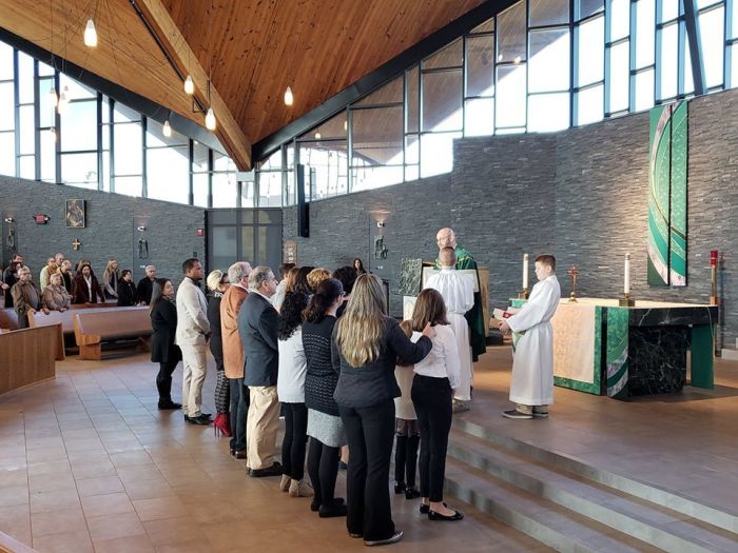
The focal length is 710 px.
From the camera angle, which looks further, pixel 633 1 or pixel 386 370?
pixel 633 1

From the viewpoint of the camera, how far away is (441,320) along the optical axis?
4188mm

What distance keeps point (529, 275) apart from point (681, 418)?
7.31 metres

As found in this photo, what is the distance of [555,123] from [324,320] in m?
10.2

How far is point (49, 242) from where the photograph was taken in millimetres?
20047

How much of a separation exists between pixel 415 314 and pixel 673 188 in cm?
771

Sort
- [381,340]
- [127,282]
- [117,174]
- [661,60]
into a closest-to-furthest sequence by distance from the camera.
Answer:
[381,340], [661,60], [127,282], [117,174]

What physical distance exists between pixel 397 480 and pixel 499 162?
31.6 feet

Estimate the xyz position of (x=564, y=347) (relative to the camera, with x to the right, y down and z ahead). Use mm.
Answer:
(1990, 719, 7230)

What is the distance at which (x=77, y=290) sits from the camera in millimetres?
13859

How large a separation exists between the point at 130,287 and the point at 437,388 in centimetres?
1062

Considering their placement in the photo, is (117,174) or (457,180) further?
(117,174)

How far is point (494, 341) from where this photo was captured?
11422 millimetres

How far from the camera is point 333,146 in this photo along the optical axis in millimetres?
17312

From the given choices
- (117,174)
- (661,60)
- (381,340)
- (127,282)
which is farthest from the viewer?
(117,174)

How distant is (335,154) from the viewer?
17.3m

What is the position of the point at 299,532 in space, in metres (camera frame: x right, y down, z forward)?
(-0.41, 1.51, 4.18)

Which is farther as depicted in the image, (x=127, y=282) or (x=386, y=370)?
(x=127, y=282)

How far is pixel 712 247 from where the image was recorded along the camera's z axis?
991 cm

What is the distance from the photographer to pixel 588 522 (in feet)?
13.3

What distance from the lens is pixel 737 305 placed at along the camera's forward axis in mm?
9609

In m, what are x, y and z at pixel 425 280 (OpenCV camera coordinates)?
(0.56, 0.04, 7.00)

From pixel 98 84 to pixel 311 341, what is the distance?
655 inches
